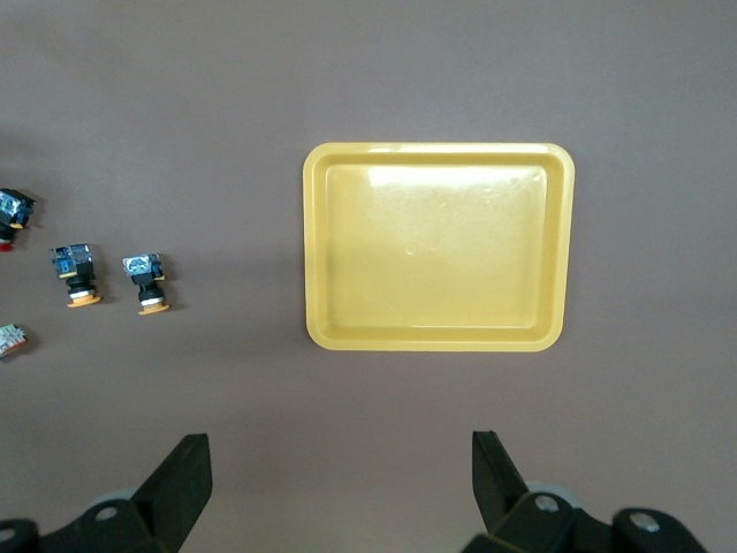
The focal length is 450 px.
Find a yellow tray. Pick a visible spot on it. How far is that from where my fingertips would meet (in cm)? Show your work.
Where the fingertips would meet: at (341, 440), depth ~ 16.4 cm
Yellow tray: at (435, 242), depth ~ 58.5 cm
Forward = object depth - fingertip depth = 58.5 - 16.4 = 42.1 cm
Right of the fingertips ~ 9.5 cm
Down from the fingertips ~ -10.7 cm
Straight-line distance = sqrt(forward**2 + right**2 + down**2) = sqrt(42.1**2 + 9.5**2 + (-10.7)**2) = 44.5 cm
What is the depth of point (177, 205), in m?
0.59
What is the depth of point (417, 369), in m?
0.61
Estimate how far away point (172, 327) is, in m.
0.62
